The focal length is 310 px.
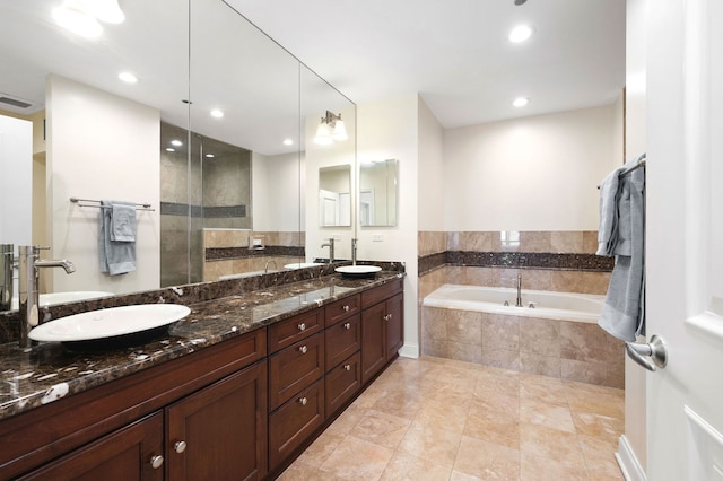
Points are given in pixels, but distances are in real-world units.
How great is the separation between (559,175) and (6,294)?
4.48 meters

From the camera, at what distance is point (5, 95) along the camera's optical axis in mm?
1139

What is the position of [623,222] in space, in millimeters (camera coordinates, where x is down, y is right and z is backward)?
(-79, 1176, -1378)

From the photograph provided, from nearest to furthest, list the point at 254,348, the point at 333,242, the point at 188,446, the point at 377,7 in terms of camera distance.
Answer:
1. the point at 188,446
2. the point at 254,348
3. the point at 377,7
4. the point at 333,242

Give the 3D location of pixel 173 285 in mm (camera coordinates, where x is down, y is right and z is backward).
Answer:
(244, -1027, -1674)

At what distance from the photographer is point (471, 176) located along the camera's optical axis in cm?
397

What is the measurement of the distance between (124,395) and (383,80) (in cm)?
282

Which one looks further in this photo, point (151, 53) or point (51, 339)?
point (151, 53)

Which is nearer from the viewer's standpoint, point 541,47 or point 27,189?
point 27,189

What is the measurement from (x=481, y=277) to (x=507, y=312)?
3.56ft

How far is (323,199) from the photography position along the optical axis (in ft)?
10.2

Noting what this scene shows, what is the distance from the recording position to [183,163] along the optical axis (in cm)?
175

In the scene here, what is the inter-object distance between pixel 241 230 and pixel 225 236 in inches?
5.8

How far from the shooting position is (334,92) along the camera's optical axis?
299 centimetres

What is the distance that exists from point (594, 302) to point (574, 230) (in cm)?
82

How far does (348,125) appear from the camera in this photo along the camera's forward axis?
10.8ft

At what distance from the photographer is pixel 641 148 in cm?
141

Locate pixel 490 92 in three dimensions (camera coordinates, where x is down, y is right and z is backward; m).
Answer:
(-1.46, 1.27, -3.01)

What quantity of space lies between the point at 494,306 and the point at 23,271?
3.17 metres

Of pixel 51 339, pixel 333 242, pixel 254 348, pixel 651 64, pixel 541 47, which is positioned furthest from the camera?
pixel 333 242

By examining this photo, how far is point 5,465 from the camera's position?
28.0 inches

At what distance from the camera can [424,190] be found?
3287 mm

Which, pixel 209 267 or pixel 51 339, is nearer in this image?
pixel 51 339
